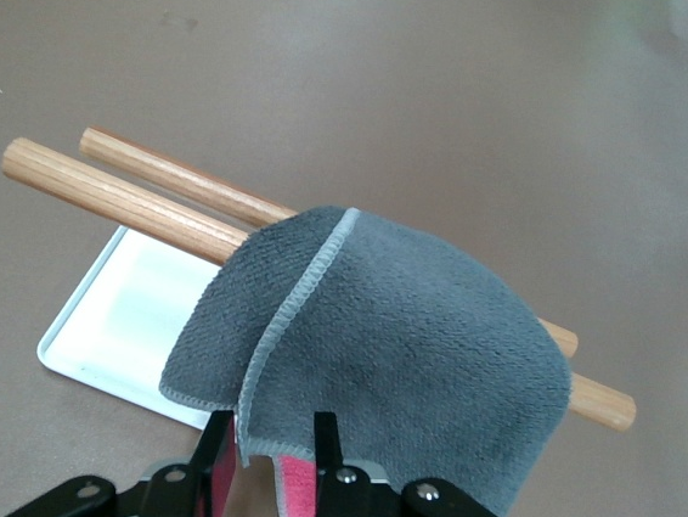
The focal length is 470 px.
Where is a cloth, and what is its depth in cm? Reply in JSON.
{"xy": [351, 314], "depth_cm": 15.0}
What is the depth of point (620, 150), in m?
0.497
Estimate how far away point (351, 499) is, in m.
0.107
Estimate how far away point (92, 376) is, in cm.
24.7
